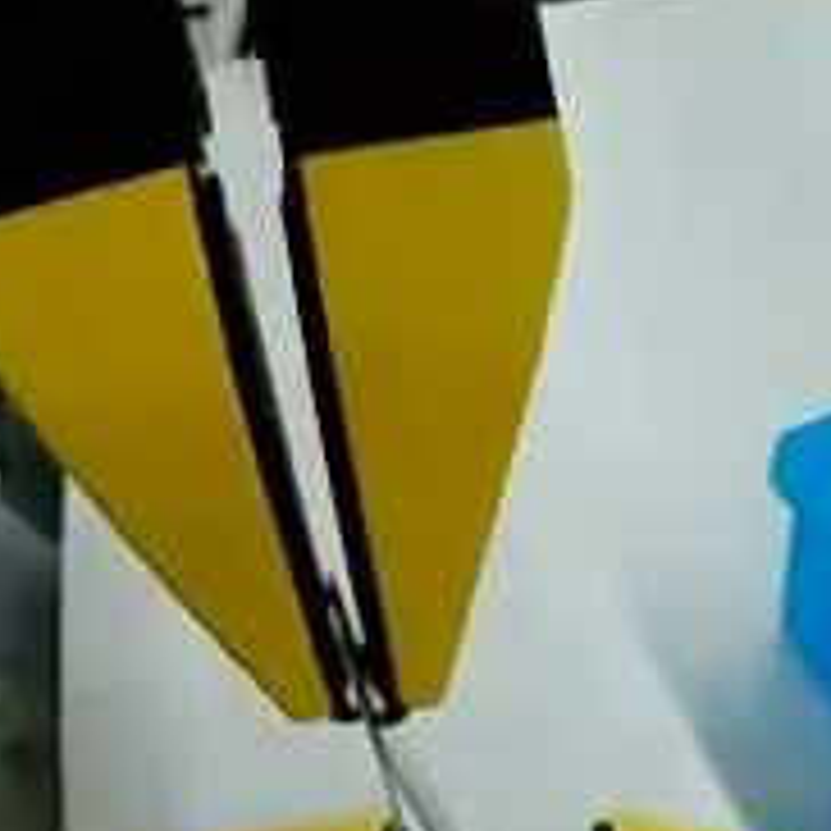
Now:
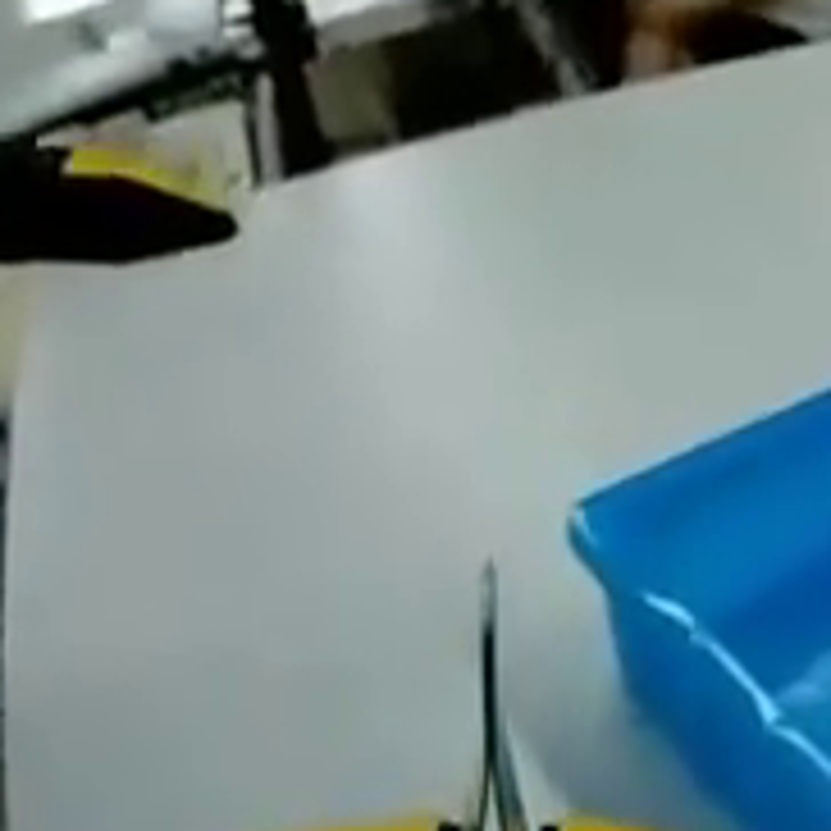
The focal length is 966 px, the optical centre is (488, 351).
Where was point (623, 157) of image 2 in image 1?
[780, 51]
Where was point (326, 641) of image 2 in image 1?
hidden
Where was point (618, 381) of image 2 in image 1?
[770, 293]
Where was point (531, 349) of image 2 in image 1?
[673, 243]
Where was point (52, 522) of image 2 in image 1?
hidden
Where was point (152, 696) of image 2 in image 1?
hidden
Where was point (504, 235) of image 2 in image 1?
[636, 116]
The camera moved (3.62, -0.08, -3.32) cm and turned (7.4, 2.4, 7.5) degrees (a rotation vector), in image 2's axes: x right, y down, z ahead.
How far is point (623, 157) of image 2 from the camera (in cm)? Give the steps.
In image 1: (780, 51)
Lens distortion: too large to triangulate
Depth ≈ 64.3 cm
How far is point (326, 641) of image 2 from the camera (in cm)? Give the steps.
In image 1: hidden, so can't triangulate
Depth ≈ 27.3 cm
